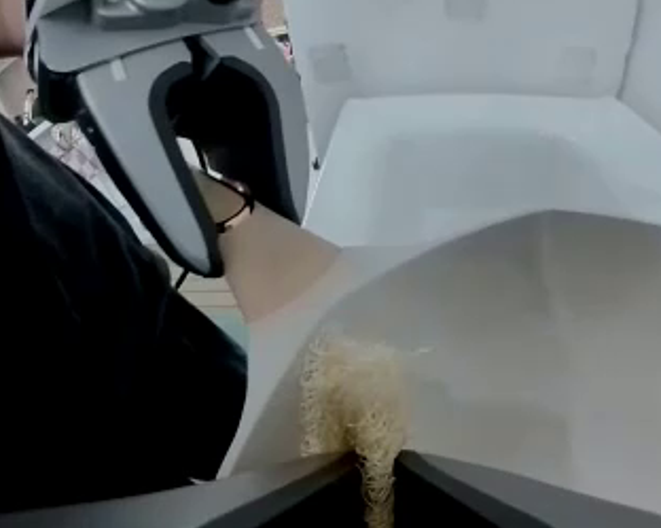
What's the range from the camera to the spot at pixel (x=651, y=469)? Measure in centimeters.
9.8
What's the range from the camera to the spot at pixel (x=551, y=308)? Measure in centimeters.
14.9
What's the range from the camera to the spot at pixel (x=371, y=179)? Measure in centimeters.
31.3
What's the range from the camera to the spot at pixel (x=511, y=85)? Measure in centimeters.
40.0
